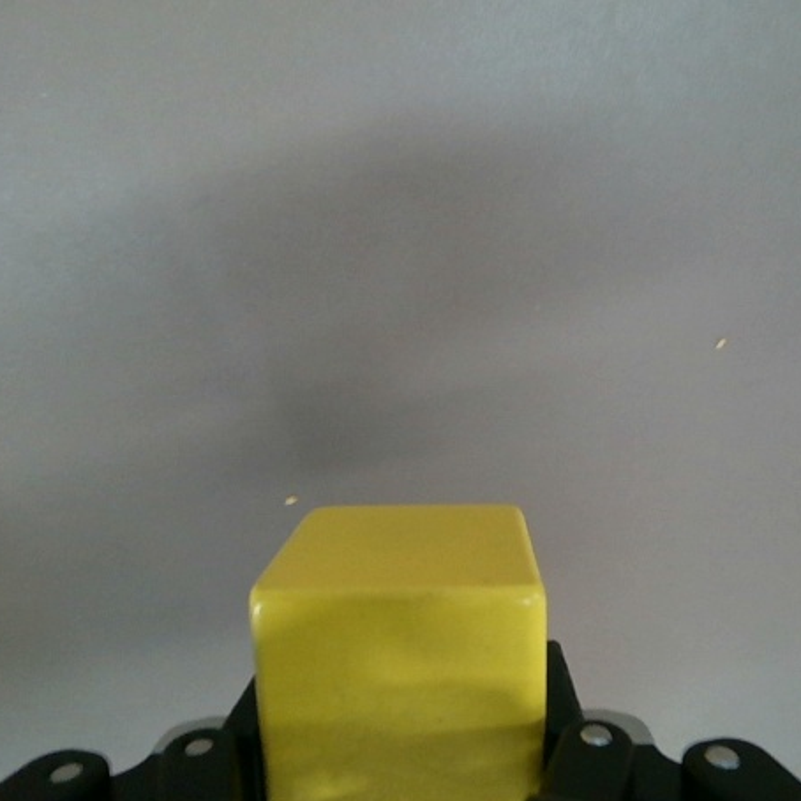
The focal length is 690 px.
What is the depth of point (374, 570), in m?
0.119
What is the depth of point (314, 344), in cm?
34.8
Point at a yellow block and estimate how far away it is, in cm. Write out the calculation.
Position in the image: (397, 616)
Edge pixels: (256, 674), (544, 674)
Size in the image = 544 - 256 = 288 px
Real size ~ 4.9 cm
Depth = focal length * real size / size in the image = 690 * 4.9 / 288 = 11.7 cm
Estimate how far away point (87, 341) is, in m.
0.355
